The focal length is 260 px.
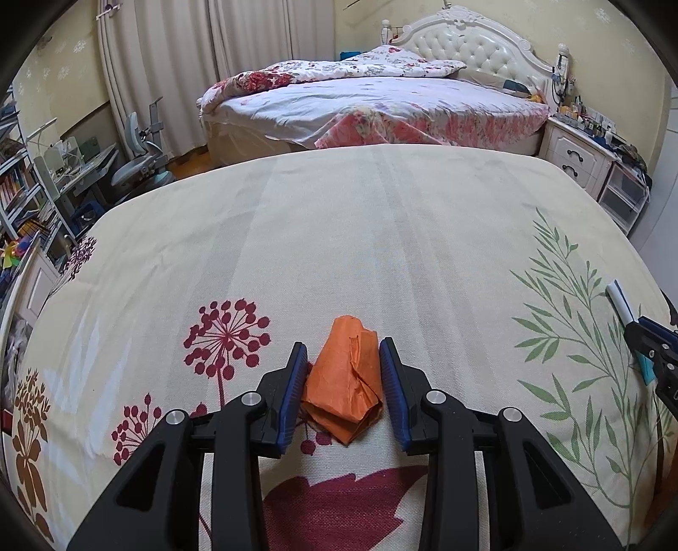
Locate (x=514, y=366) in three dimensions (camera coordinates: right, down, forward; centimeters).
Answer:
(9.3, 4.4, 11.3)

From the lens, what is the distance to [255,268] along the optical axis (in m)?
0.170

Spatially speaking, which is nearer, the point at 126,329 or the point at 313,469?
the point at 313,469

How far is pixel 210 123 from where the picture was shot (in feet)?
4.556

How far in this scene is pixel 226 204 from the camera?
0.229m

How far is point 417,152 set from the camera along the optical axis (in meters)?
0.277

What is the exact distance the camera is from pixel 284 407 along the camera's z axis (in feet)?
0.240

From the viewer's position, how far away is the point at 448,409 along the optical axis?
0.221 feet

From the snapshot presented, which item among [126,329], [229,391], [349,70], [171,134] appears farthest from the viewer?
[171,134]

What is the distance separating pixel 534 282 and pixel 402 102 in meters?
0.590

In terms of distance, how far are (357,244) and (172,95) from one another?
108.00 inches

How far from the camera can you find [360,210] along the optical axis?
204mm

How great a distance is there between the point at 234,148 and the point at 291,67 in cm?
75.2

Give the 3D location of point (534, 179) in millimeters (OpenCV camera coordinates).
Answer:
(242, -132, 243)

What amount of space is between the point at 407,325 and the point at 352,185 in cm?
15.0

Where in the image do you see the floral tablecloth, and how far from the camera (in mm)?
(382, 237), 181 mm

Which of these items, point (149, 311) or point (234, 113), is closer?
point (149, 311)

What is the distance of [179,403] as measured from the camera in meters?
0.110
